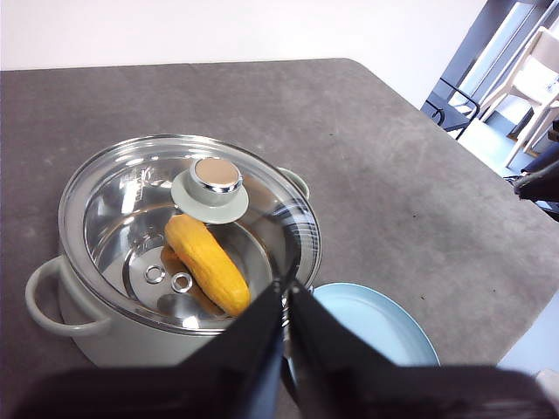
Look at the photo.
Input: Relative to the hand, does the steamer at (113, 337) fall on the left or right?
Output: Left, I think.
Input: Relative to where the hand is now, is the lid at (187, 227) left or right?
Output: My answer: left.
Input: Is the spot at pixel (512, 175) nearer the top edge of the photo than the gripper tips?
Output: Yes.
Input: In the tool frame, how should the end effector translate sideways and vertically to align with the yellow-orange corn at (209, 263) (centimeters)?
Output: Go 7.9 centimeters to the left and 12.3 centimeters down.
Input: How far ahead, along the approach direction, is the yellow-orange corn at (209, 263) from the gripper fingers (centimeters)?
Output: 24.8 centimeters in the pointing direction.
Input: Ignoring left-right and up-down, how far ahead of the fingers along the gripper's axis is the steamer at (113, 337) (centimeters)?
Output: The steamer at (113, 337): 14.1 centimeters.
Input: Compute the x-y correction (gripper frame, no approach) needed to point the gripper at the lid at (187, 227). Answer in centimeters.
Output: The in-plane displacement from the gripper axis to the lid at (187, 227) amounts to 10.6 centimeters to the left and 9.5 centimeters down.
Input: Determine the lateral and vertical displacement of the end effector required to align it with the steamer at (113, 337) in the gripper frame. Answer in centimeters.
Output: Aligning the claw with the steamer at (113, 337) in gripper coordinates takes 13.4 centimeters to the left and 13.0 centimeters down.
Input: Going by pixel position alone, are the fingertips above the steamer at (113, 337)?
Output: Yes.
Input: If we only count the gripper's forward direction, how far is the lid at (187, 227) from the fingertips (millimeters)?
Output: 277 millimeters in the pointing direction.
